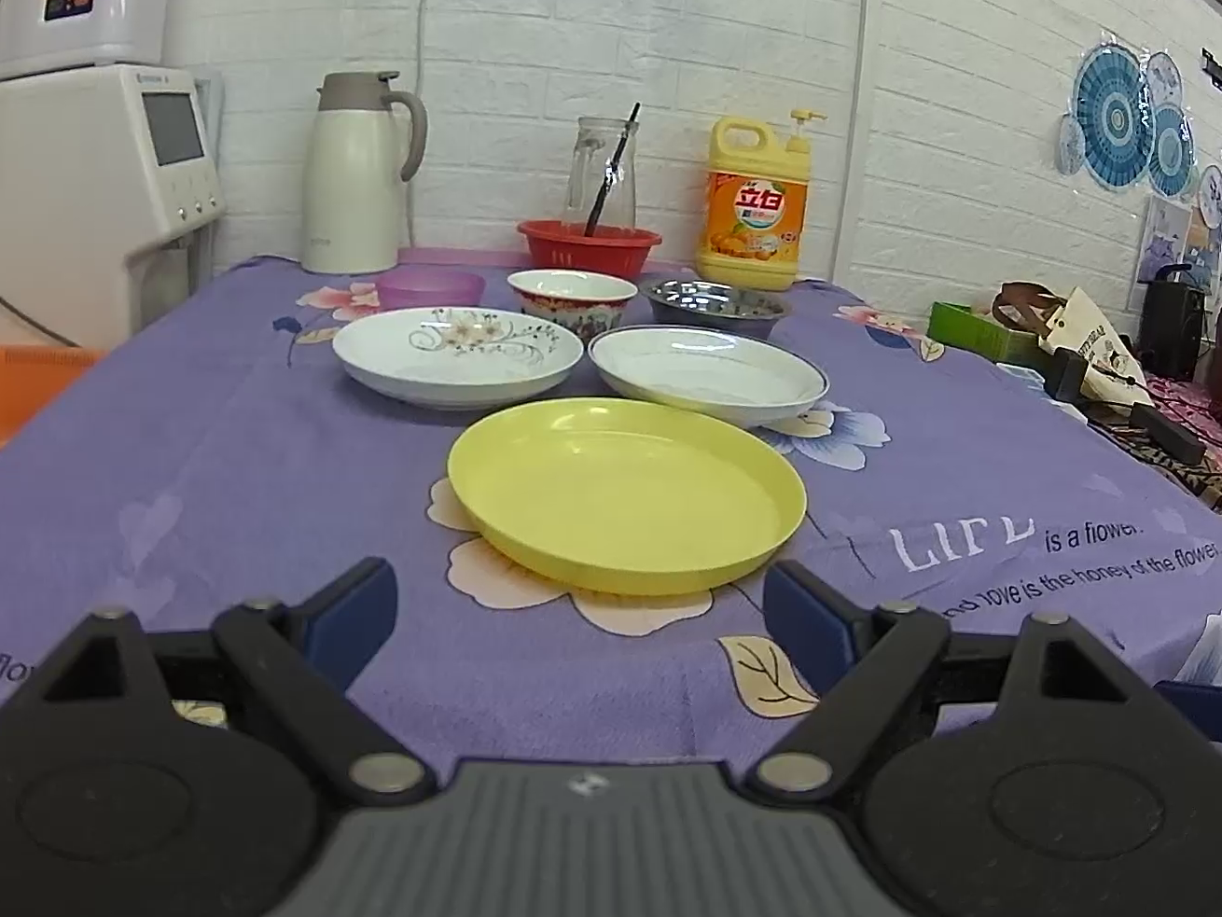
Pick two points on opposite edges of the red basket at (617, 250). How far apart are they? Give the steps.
Actual span ≈ 14.7 cm
Edge pixels: (528, 242), (648, 255)
Span in the image = √((648 - 528)² + (255 - 242)²) = 121 px
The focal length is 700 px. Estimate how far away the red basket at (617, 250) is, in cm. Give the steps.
Depth = focal length · actual span / span in the image = 700 · 14.7 / 121 = 85.0 cm
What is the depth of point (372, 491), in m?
0.341
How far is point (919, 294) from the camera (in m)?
1.124
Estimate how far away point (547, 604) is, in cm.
27.4
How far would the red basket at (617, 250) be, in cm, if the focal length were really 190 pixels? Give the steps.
Depth = focal length · actual span / span in the image = 190 · 14.7 / 121 = 23.1 cm
